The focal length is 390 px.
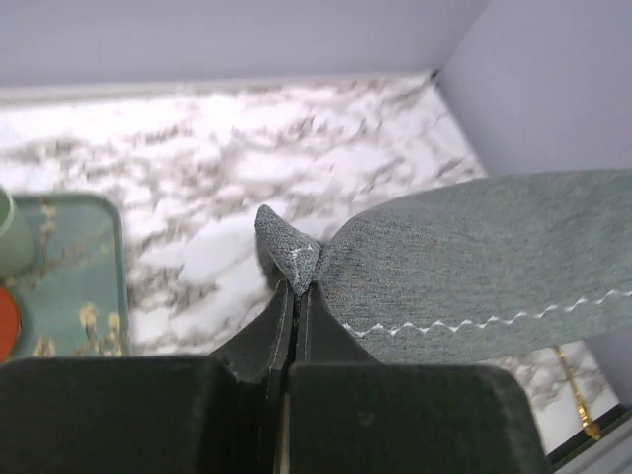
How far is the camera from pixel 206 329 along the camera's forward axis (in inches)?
19.04

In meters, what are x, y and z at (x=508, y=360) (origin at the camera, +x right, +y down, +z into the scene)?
(0.296, 0.186, 0.599)

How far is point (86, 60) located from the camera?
538 mm

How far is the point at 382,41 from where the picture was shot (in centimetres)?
72.1

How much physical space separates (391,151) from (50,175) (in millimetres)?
533

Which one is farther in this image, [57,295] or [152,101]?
[152,101]

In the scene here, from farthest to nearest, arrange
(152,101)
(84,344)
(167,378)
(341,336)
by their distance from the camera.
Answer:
(152,101)
(84,344)
(341,336)
(167,378)

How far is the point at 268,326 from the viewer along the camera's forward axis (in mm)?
98

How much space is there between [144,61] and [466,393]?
0.668m

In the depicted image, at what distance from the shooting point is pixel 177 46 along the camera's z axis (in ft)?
1.871

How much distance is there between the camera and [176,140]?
0.582 meters

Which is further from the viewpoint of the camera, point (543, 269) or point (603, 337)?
point (603, 337)

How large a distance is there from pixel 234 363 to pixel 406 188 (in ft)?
2.110

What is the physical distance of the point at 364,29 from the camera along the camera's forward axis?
67.4cm

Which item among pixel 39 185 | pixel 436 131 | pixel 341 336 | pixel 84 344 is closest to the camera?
pixel 341 336

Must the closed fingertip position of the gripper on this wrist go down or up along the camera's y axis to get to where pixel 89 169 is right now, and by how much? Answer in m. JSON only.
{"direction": "up", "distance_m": 0.117}

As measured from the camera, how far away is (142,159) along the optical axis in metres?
0.552

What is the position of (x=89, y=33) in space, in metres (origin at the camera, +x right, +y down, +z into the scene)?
(-0.303, -0.276, 0.505)

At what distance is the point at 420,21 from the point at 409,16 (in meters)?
0.032

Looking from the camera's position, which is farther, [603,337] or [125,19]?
[603,337]

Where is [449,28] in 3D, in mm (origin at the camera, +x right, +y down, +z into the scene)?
(258, -419, 752)

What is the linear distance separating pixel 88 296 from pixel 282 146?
0.358 metres

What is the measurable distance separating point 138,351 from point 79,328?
0.070 meters

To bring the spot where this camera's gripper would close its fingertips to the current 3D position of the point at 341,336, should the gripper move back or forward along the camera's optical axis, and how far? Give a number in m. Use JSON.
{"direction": "back", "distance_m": 0.058}

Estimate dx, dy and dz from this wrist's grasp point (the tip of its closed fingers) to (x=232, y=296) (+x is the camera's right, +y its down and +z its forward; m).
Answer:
(-0.107, 0.054, 0.362)

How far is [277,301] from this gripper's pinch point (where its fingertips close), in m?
0.031

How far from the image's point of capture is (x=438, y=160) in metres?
0.736
